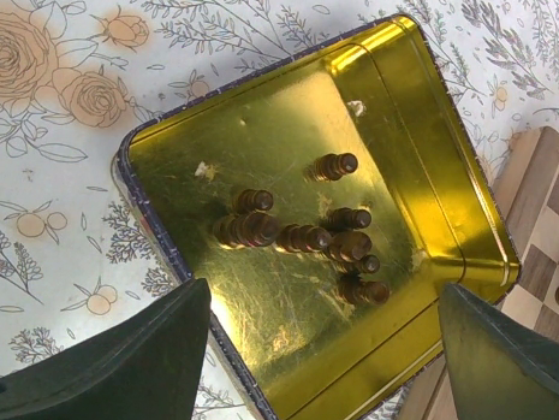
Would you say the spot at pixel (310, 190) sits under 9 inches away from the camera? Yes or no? no
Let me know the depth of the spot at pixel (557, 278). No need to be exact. approx. 13 inches
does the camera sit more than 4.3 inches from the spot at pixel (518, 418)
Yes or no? no
